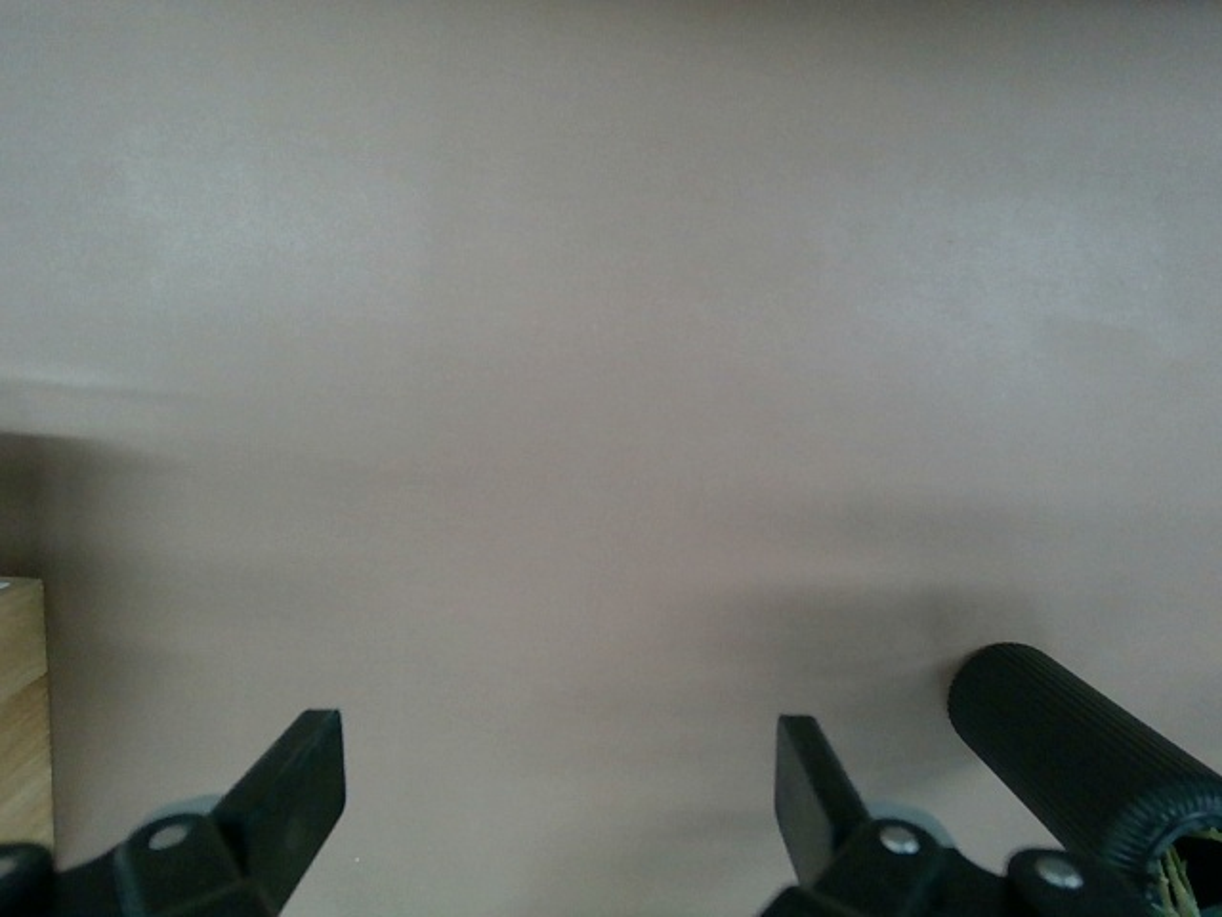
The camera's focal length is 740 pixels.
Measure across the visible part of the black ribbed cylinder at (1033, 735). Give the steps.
Real size ≈ 18.6 cm
Edge pixels: (954, 680), (1178, 836)
Size in pixels = √((1178 - 954)² + (836 - 680)²) = 273 px
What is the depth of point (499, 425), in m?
0.54
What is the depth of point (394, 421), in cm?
53.7
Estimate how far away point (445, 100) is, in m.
0.50
